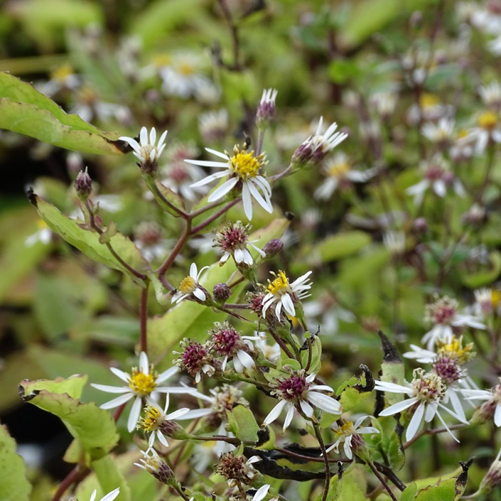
How broad is the unopened bud located at (266,108)?
Answer: 0.5 centimeters.
Measure the white aster flower located at (139,388) for me, longest side.
a: 2.1 centimeters
b: 1.0 centimeters
Answer: a
What width must the gripper clear to close on the thin stalk located at (143,319)?
Answer: 0.2 centimeters.
Give me a length estimate for the unopened bud located at (266,108).
Answer: 1.1 centimeters.
Quick one: is the green leaf located at (194,312) under 3 centimeters wide?
a: Yes
b: No
Answer: a
what is distance of the green leafy bract located at (93,242) to the camera
a: 24.5 centimeters
b: 15.4 centimeters
c: 39.2 centimeters
Answer: a
